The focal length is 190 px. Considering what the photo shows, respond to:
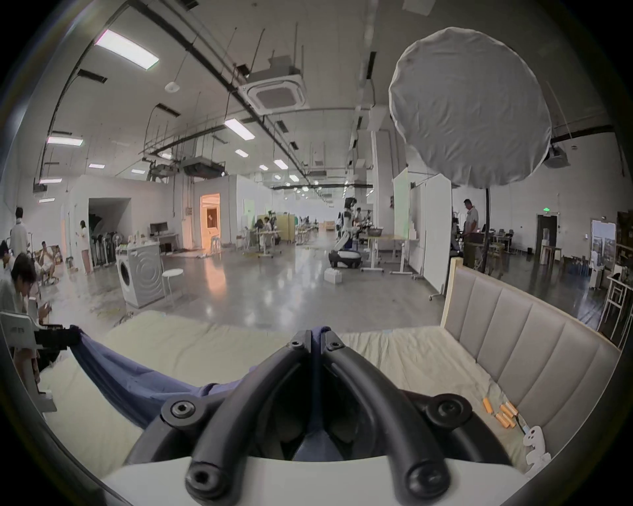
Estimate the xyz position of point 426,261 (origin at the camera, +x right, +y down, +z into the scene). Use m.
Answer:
(1.672, 0.126, 2.542)

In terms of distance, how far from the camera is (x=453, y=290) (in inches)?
28.22

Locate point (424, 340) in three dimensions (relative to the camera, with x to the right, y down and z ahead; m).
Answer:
(0.502, 0.404, 0.716)

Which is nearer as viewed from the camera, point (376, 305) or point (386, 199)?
point (376, 305)

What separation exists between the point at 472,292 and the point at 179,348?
134.2 centimetres

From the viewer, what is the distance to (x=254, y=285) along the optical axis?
273.2 centimetres

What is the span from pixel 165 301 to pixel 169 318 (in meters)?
1.678

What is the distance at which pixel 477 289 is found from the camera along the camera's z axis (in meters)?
0.562

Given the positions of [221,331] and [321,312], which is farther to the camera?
[321,312]

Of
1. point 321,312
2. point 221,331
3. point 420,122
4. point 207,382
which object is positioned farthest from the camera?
point 321,312

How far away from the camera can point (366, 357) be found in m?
0.670

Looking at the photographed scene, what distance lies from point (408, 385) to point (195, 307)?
2363mm

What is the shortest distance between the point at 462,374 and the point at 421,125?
43.15 inches

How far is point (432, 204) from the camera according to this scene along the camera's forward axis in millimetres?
2315

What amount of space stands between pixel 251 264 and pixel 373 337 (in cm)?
354.5

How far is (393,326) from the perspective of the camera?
1584 millimetres

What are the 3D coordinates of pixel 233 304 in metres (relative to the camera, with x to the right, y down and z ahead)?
(-1.026, 0.636, 2.100)

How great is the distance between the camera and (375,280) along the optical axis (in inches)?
110.71

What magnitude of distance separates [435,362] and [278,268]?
129.11 inches

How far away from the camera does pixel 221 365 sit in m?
0.612

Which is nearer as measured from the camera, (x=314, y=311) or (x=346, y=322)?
(x=346, y=322)

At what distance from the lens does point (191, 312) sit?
72.35 inches

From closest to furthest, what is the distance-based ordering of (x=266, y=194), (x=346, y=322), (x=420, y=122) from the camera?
1. (x=420, y=122)
2. (x=346, y=322)
3. (x=266, y=194)
